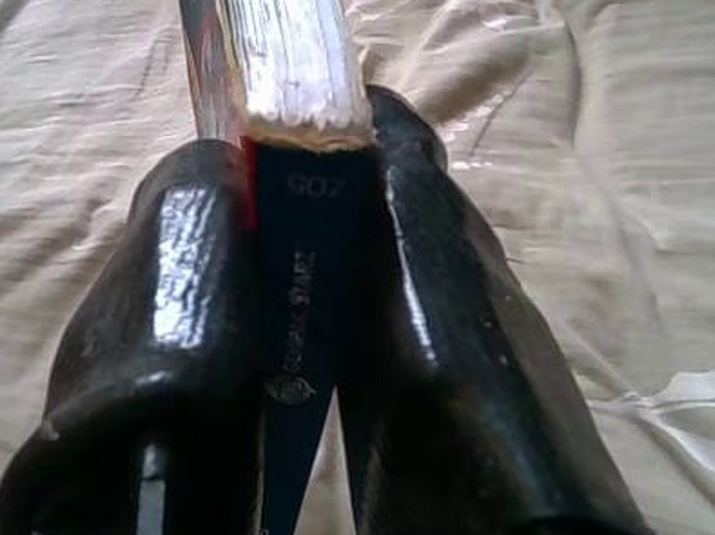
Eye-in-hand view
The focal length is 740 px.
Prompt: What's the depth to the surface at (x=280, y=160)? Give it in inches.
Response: 2.5 in.

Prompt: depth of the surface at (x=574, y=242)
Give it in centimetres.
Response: 36.8 cm.

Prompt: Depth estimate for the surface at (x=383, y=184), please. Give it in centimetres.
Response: 7.1 cm.

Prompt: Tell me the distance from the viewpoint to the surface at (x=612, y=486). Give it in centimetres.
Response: 7.6 cm.

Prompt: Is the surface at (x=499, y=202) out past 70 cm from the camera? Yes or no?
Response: No.

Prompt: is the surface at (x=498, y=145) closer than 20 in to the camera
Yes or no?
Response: Yes.

